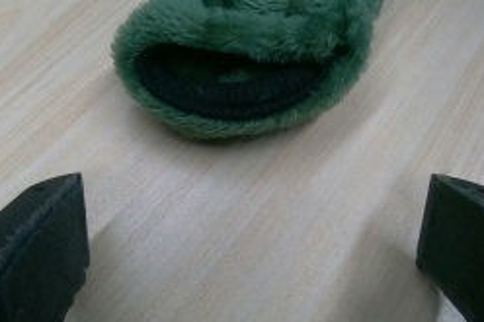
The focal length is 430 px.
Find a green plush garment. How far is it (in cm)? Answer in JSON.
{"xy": [241, 49], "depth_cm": 10.2}
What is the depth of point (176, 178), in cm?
11.4
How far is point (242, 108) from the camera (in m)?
0.105
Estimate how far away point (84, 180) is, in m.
0.113
